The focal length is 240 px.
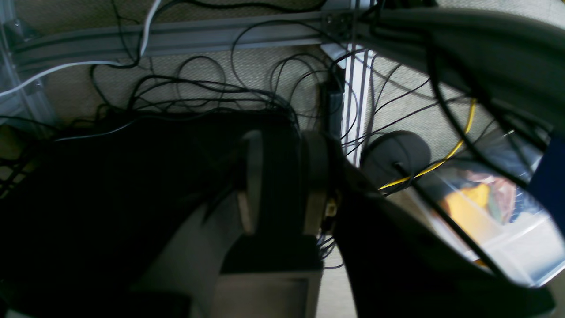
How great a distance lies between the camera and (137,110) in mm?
639

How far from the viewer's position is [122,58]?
1.804ft

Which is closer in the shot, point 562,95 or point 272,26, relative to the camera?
point 562,95

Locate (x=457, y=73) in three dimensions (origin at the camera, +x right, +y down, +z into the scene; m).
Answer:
(0.156, -0.081, 0.219)

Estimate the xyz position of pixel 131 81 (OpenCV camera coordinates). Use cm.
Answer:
(-39.3, -20.4, 60.3)

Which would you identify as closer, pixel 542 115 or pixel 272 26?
pixel 542 115

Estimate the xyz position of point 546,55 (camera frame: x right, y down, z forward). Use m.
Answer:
(0.173, -0.071, 0.156)

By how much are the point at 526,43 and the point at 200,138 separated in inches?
19.11

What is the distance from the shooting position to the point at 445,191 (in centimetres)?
76.9

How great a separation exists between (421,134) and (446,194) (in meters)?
0.22

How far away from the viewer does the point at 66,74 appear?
59.0 cm

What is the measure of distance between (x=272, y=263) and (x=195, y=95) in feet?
1.71

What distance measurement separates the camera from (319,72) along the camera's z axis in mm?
600

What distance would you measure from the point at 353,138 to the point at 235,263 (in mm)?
518

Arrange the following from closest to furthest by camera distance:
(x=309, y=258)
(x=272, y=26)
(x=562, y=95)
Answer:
(x=562, y=95) < (x=309, y=258) < (x=272, y=26)

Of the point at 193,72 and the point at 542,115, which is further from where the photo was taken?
the point at 193,72

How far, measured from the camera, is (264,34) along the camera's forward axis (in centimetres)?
52.8

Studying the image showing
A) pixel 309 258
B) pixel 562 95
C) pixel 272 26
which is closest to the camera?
pixel 562 95

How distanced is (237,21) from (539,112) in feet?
1.74

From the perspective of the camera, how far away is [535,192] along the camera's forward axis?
0.487 feet

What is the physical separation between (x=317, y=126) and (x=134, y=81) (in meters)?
0.49

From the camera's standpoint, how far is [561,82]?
149 mm

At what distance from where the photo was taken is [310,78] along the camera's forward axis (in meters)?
0.61
